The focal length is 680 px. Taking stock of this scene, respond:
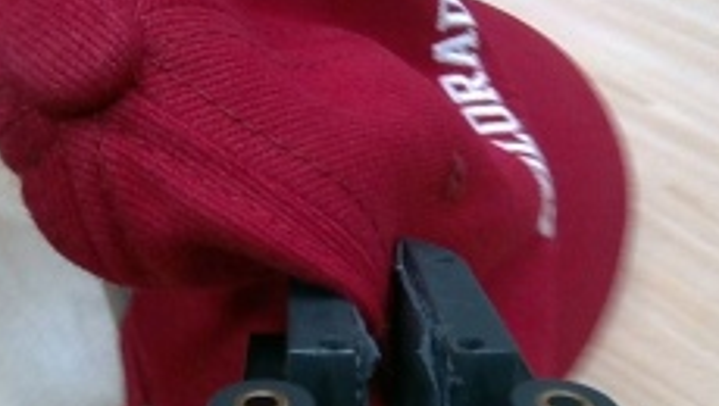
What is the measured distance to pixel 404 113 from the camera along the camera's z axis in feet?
0.336

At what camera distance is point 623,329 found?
0.249 meters

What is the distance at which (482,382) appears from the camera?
7.6 cm

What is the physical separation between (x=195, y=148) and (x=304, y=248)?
0.019 m

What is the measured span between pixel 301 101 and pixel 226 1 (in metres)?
0.018

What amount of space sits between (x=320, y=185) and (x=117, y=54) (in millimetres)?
30

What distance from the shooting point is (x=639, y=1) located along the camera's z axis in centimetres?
43.8

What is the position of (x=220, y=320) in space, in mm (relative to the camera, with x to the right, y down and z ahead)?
(-24, 20, 116)

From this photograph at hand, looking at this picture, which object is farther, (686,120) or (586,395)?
(686,120)

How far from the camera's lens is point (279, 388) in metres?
0.070

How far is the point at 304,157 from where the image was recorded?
0.091 metres

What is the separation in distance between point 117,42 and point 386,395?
61 millimetres

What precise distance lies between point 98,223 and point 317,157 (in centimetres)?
3.0

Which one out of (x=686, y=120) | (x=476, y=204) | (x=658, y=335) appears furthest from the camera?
(x=686, y=120)

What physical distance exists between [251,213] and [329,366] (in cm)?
2.2

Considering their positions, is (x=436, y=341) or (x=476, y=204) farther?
(x=476, y=204)

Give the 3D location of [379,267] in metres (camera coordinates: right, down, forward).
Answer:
(0.003, 0.009, 0.097)

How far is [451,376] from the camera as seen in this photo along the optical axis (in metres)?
0.076

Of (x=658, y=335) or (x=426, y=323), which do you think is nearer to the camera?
(x=426, y=323)

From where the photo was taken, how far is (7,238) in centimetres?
23.9

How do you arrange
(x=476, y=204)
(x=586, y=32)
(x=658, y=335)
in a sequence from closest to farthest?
(x=476, y=204)
(x=658, y=335)
(x=586, y=32)

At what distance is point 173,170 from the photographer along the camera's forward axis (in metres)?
0.084

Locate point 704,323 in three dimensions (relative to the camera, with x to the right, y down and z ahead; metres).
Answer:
(0.127, 0.045, 0.256)
